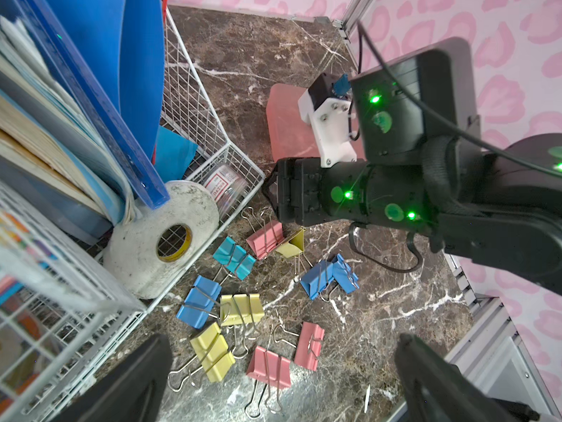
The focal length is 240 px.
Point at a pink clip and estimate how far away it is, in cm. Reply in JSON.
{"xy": [271, 372], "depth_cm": 29.2}
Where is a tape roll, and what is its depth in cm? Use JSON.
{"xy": [154, 244], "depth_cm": 22.8}
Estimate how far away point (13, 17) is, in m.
0.111
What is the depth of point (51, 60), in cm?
12.3
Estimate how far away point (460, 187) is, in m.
0.139
